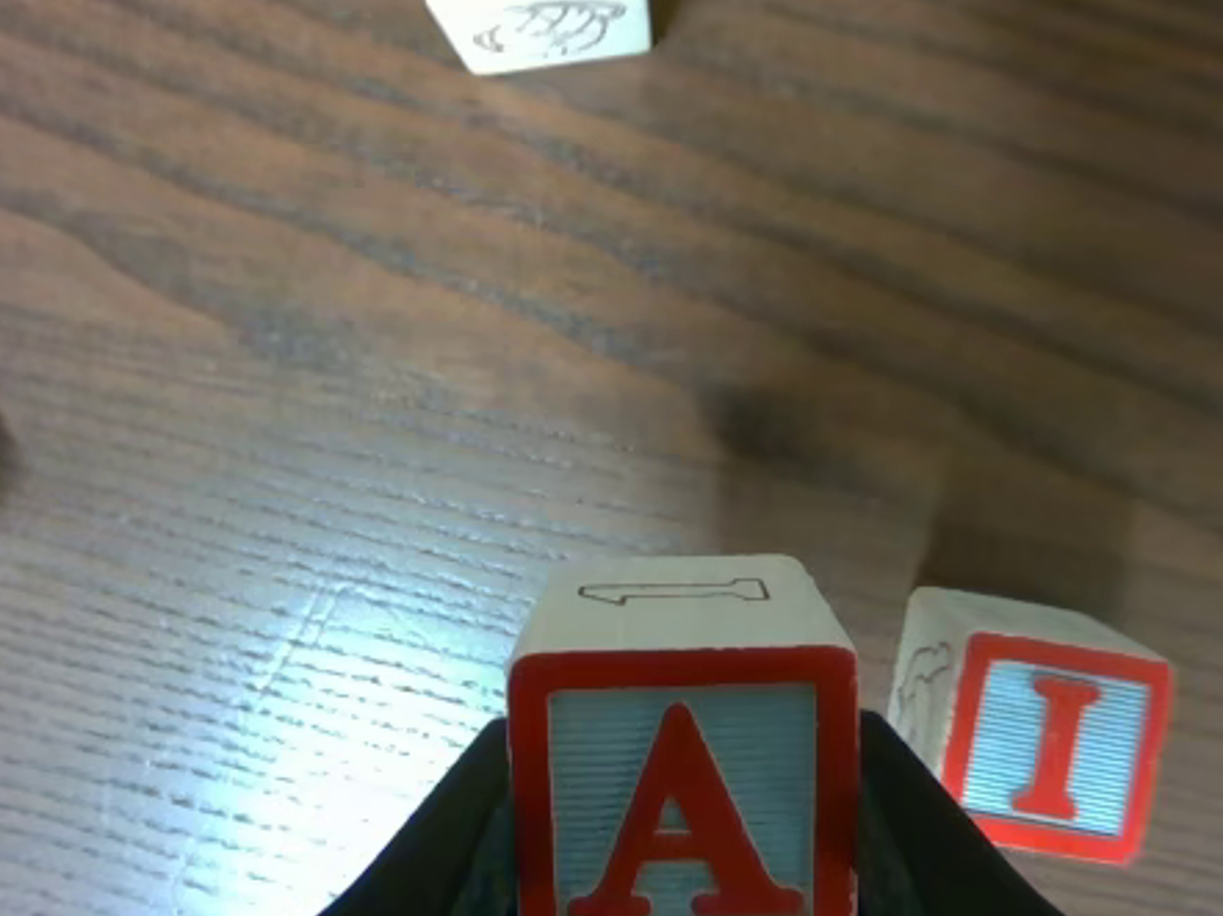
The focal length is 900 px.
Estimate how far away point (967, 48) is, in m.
0.149
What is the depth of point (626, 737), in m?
0.074
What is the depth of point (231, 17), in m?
0.151
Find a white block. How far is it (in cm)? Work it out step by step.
Position in the image: (554, 17)
Edge pixels: (438, 20), (648, 20)
Apparent span = 648 − 438 = 210 px
Real span ≈ 3.1 cm
Depth = focal length × real span ÷ apparent span = 900 × 3.1 ÷ 210 = 13.3 cm
